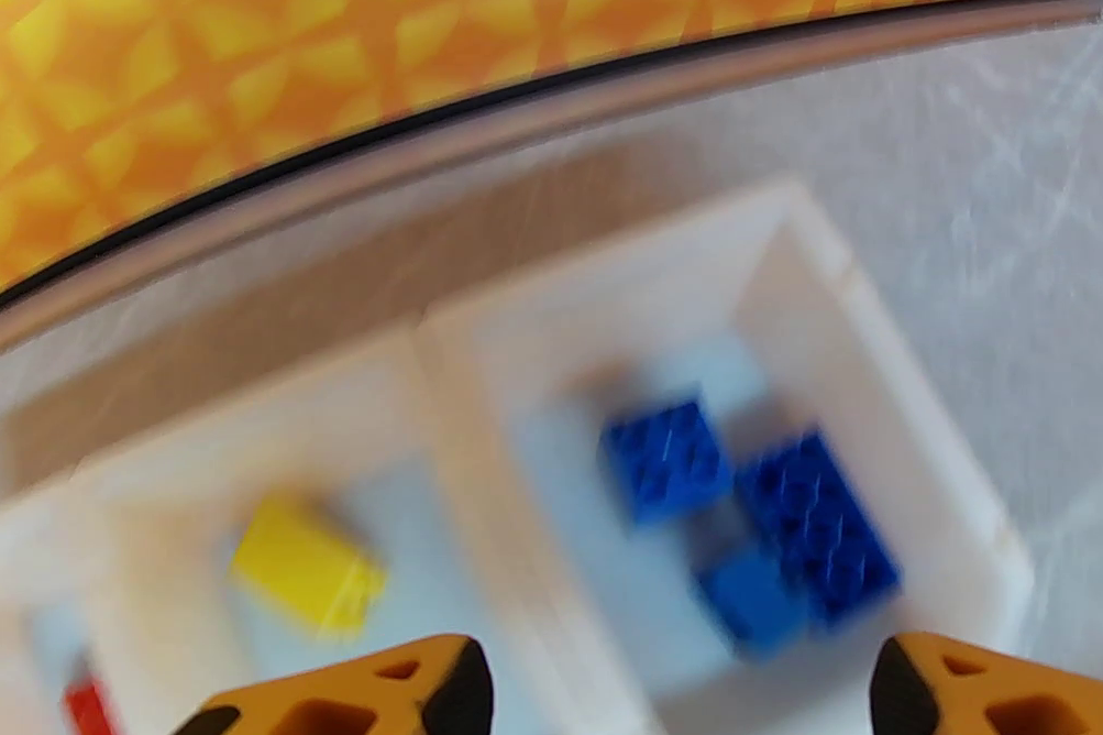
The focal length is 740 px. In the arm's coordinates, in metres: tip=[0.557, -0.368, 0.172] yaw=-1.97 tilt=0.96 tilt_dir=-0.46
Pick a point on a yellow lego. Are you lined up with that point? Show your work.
Yellow lego: at (297, 566)
Where the gripper would land if lowered straight down: (596, 640)
Gap right in the picture ≈ -0.091 m
Gap up in the picture ≈ 0.016 m
Picture right, in the arm's axes = (cos(yaw), sin(yaw)) = (cos(-1.97), sin(-1.97)) = (-0.389, -0.921)
Picture up, in the arm's axes = (-sin(yaw), cos(yaw)) = (0.921, -0.389)
Move = gap right × picture right + gap up × picture up = -0.091 × (-0.389, -0.921) + 0.016 × (0.921, -0.389) = (0.050, 0.078) m
Target = tip + move = (0.557, -0.368) + (0.050, 0.078) = (0.607, -0.290) m
Length of the move = √(0.050² + 0.078²) = 0.093 m
Lined up (within 0.02 m)? 0.093 ≥ 0.02, so no
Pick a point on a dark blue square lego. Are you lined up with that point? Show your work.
Dark blue square lego: at (669, 463)
Where the gripper would land if lowered straight down: (596, 640)
Gap right in the picture ≈ 0.023 m
Gap up in the picture ≈ 0.054 m
Picture right, in the arm's axes = (cos(yaw), sin(yaw)) = (cos(-1.97), sin(-1.97)) = (-0.389, -0.921)
Picture up, in the arm's axes = (-sin(yaw), cos(yaw)) = (0.921, -0.389)
Move = gap right × picture right + gap up × picture up = 0.023 × (-0.389, -0.921) + 0.054 × (0.921, -0.389) = (0.041, -0.042) m
Target = tip + move = (0.557, -0.368) + (0.041, -0.042) = (0.598, -0.410) m
Length of the move = √(0.041² + (-0.042)²) = 0.059 m
Lined up (within 0.02 m)? 0.059 ≥ 0.02, so no
